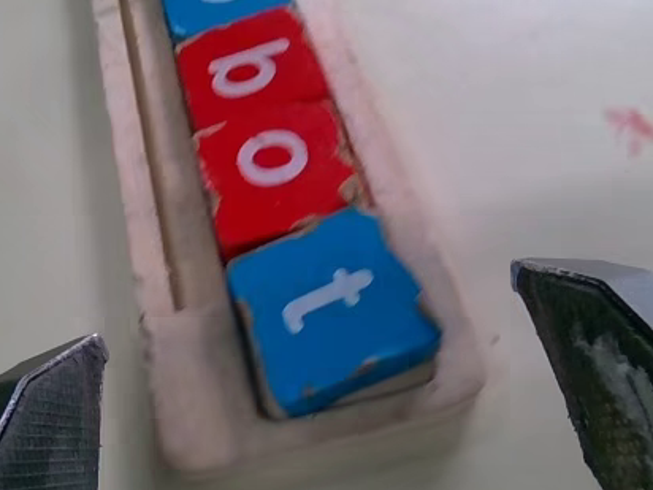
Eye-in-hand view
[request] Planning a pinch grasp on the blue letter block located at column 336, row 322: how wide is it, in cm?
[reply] Maybe 3.2 cm.
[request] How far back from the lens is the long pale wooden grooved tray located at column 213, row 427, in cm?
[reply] Looks like 10.6 cm.
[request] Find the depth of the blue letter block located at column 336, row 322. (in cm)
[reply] Roughly 11.2 cm from the viewpoint.
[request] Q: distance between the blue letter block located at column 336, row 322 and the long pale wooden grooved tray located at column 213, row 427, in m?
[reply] 0.028 m or so.
